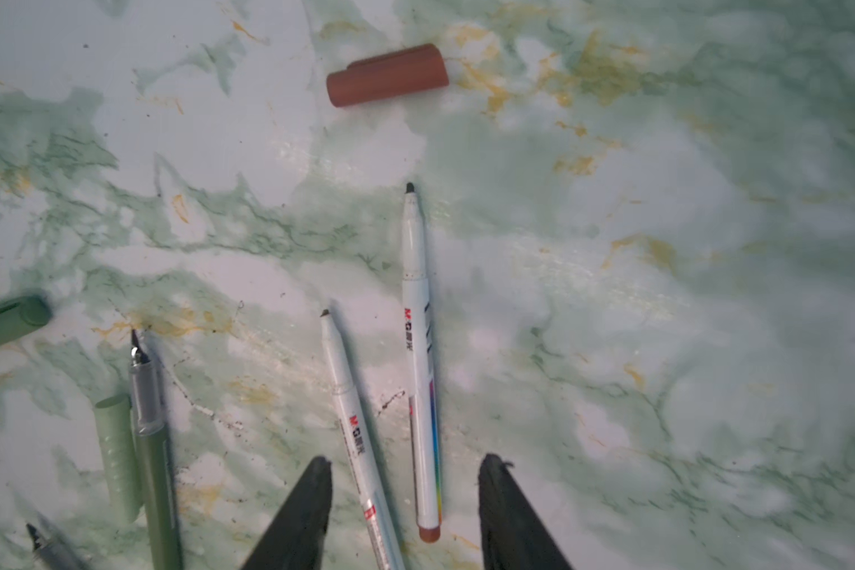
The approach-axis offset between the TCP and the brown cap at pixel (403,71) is 7.8 cm.
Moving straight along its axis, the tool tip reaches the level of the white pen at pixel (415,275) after 5.9 cm.
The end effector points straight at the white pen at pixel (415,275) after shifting 0.6 cm to the right and 2.2 cm up.
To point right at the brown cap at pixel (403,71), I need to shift 0.2 cm to the right and 8.4 cm up.
